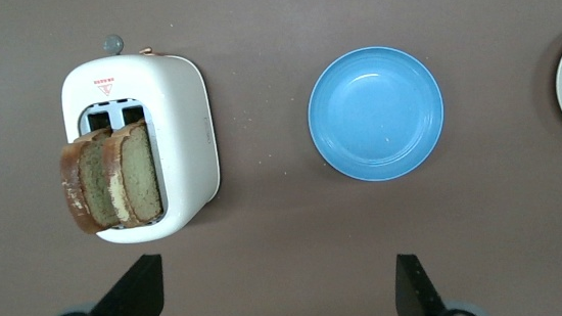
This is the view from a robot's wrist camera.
If the photo were mistakenly rotated 180 degrees and then flipped left-to-right, which side of centre would the white toaster be on, right or left?
(1) right
(2) left
Answer:
(2) left
Measuring the white toaster's sideways offset from the gripper along the camera's left-to-right axis, is it negative or positive?
(1) negative
(2) positive
Answer:
(1) negative
